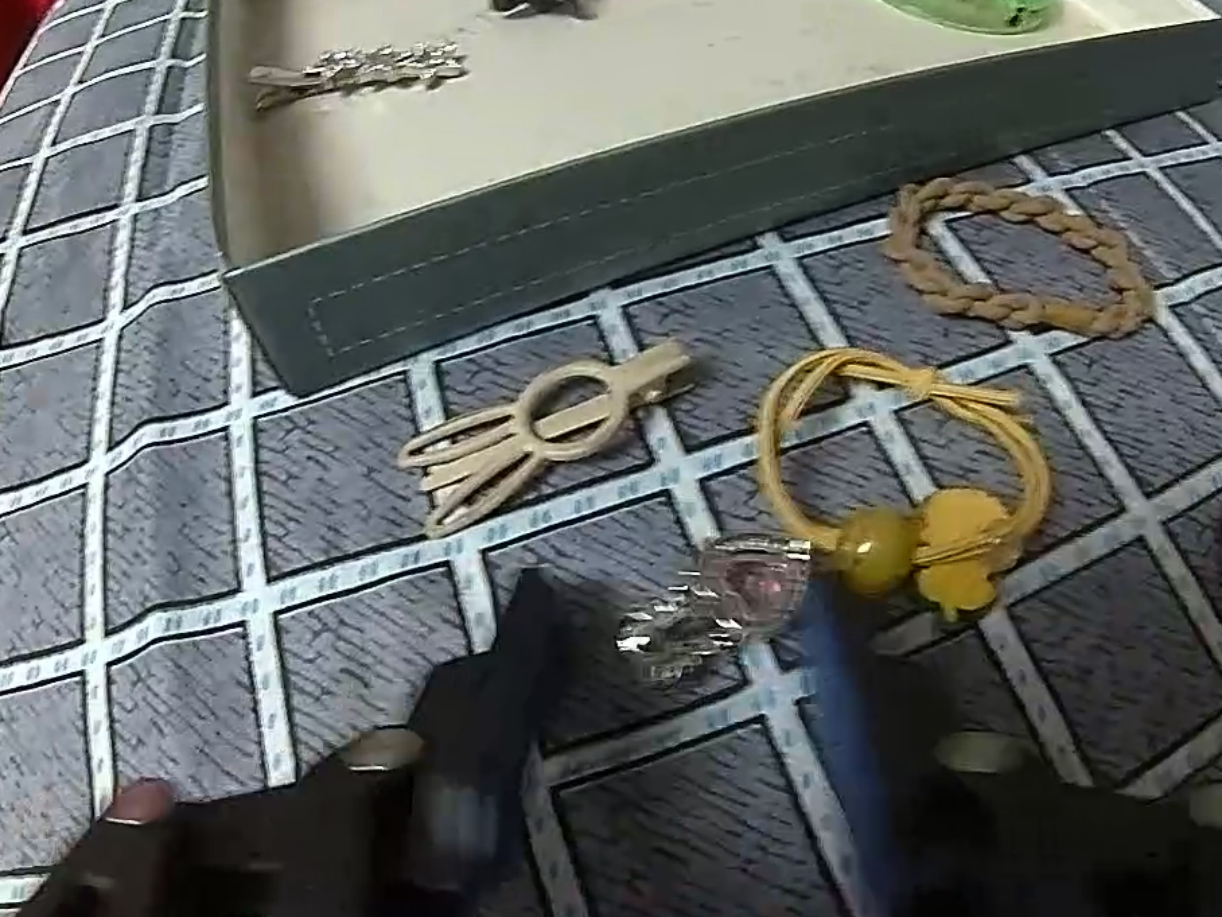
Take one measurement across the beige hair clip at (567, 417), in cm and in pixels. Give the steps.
True size ~ 5.3 cm
Endpoints: (423, 489), (688, 357)
Size in the image = sqrt((688 - 423)**2 + (489 - 357)**2) = 296 px
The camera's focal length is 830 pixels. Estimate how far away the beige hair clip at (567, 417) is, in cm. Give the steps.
Depth = focal length * true size / size in the image = 830 * 5.3 / 296 = 14.9 cm
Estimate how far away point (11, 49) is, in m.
0.548
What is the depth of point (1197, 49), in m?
0.202
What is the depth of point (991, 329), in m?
0.165
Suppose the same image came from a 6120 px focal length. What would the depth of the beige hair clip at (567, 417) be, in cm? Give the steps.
Depth = focal length * true size / size in the image = 6120 * 5.3 / 296 = 109.6 cm
